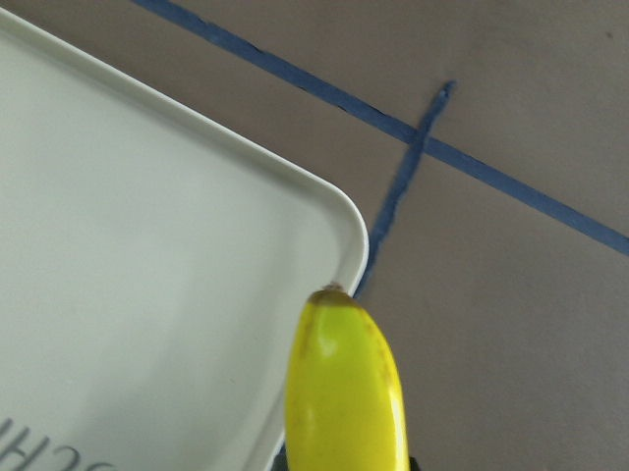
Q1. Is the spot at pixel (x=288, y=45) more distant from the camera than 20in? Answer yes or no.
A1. no

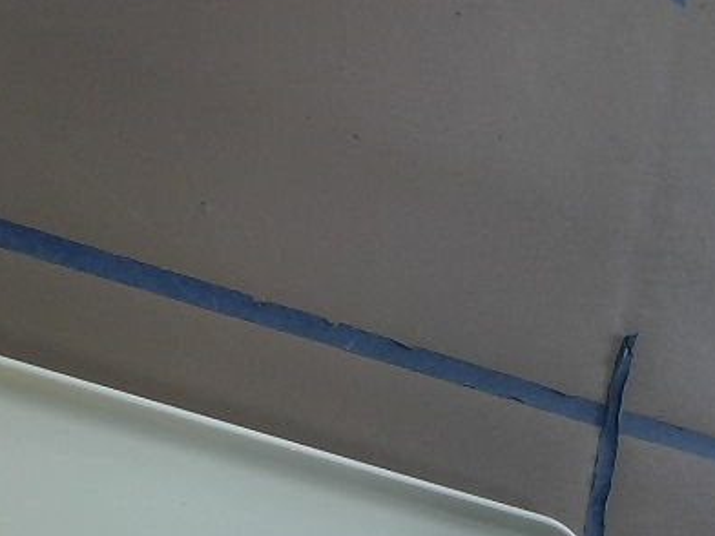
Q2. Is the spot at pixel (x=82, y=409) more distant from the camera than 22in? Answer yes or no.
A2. no

